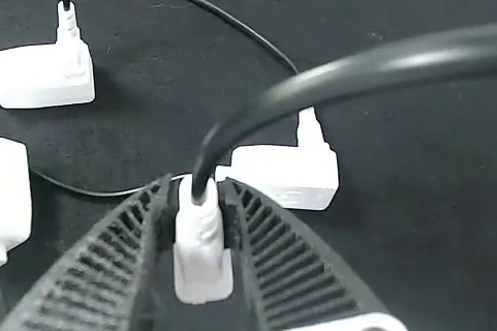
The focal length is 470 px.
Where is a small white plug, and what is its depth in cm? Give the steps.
Position in the image: (202, 260)
Edges: (176, 239), (223, 239)
Span in the image = 223 - 176 = 47 px
Actual span ≈ 1.2 cm
Depth = focal length × actual span / span in the image = 470 × 1.2 / 47 = 12.0 cm
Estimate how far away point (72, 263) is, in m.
0.094
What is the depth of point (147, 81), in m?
0.266
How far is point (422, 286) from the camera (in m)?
0.214
